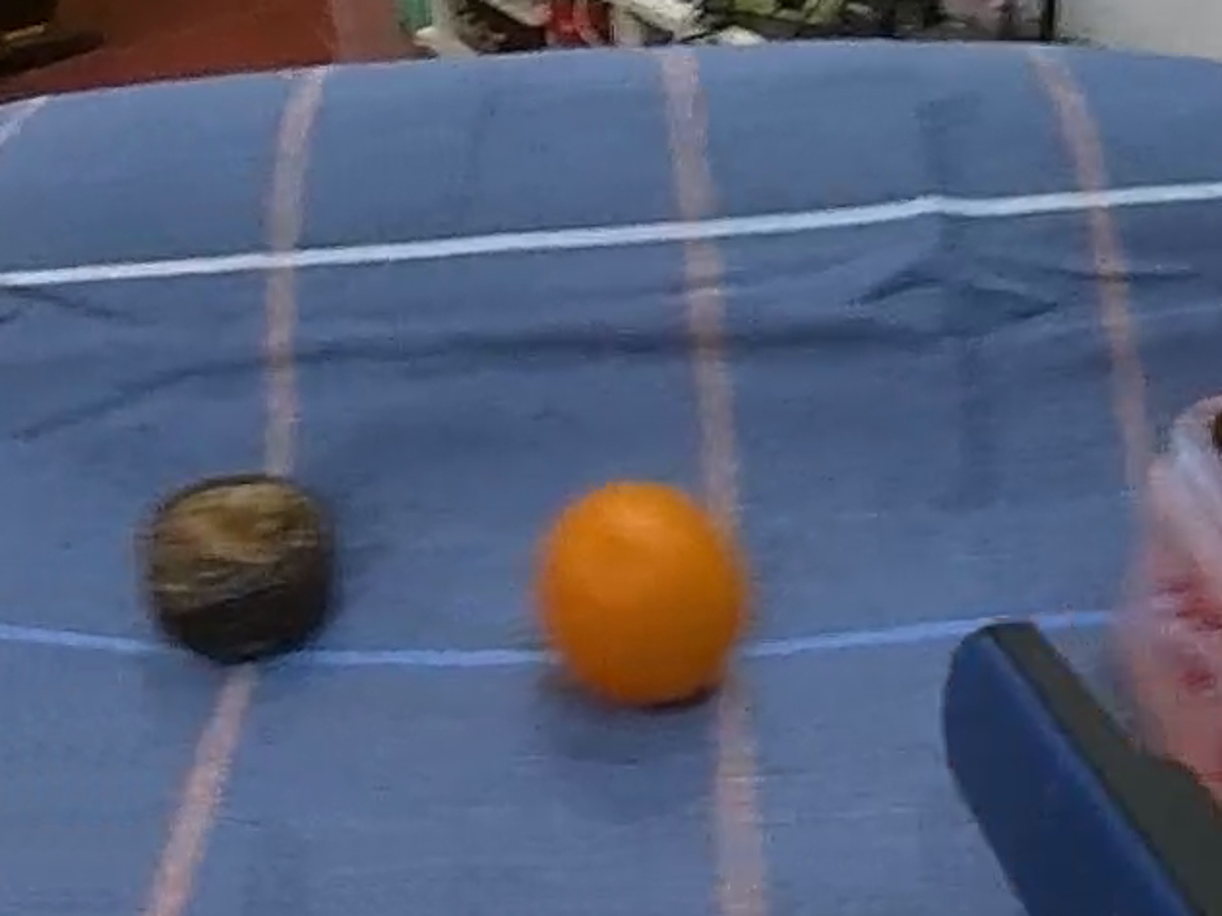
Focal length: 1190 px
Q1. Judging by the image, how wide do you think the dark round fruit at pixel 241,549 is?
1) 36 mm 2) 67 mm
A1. 1)

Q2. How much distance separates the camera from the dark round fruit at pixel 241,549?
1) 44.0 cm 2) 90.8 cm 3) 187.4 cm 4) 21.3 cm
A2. 4)

